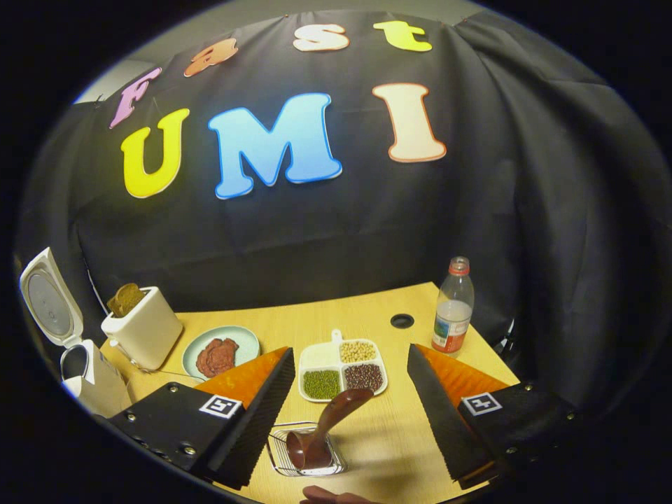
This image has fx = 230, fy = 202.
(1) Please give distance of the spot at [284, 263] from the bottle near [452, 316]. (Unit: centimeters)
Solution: 41.6 cm
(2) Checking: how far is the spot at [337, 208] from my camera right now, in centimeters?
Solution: 52.6 cm
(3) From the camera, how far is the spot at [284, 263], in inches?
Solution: 22.1 in
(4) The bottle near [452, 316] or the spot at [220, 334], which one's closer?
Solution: The bottle near [452, 316]
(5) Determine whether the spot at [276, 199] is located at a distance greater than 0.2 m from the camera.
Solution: Yes
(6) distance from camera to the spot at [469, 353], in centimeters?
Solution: 32.1 cm
